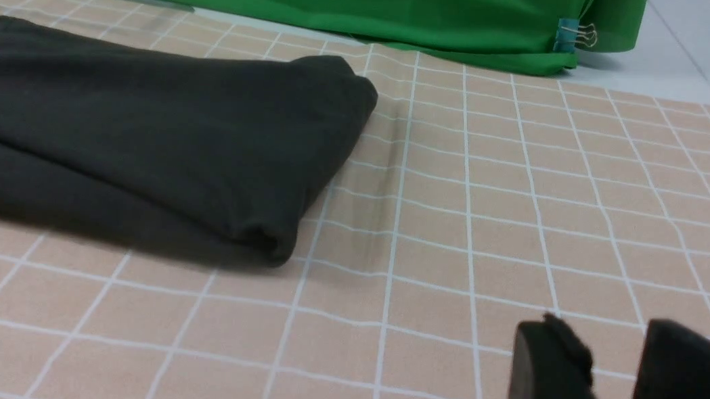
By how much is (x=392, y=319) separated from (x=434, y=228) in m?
0.088

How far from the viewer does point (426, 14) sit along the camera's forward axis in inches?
25.23

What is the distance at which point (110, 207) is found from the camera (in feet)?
1.088

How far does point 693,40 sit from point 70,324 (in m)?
0.811

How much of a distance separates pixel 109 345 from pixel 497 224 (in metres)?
0.242

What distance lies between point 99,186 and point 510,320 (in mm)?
237

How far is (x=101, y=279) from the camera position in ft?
1.056

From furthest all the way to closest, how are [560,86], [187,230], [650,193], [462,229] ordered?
1. [560,86]
2. [650,193]
3. [462,229]
4. [187,230]

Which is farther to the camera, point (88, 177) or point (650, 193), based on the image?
point (650, 193)

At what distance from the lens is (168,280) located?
1.073 ft

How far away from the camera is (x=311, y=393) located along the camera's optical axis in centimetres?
27.9

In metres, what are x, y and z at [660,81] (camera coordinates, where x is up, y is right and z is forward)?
(0.128, 0.330, 0.659)

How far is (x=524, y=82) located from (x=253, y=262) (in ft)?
1.252

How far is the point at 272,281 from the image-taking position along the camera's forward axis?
1.098 feet

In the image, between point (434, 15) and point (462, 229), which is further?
point (434, 15)

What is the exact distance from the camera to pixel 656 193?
1.501 ft

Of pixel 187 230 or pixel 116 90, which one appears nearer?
pixel 187 230

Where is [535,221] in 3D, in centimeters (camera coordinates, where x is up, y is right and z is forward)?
(-1.5, 12.2, 41.0)

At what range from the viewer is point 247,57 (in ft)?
1.902

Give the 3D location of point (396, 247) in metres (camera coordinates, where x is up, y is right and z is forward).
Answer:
(-0.029, 0.025, 0.370)

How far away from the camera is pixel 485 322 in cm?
32.7

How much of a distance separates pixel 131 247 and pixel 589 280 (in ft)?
0.871

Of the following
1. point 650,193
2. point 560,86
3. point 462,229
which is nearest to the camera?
point 462,229
